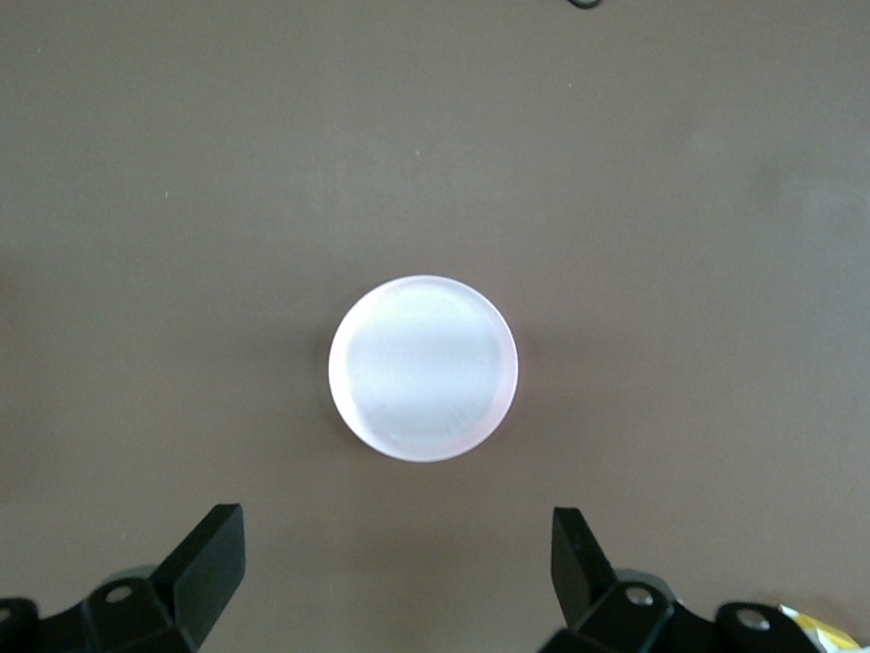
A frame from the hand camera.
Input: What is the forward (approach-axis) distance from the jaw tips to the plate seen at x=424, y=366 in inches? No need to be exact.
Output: 14 inches
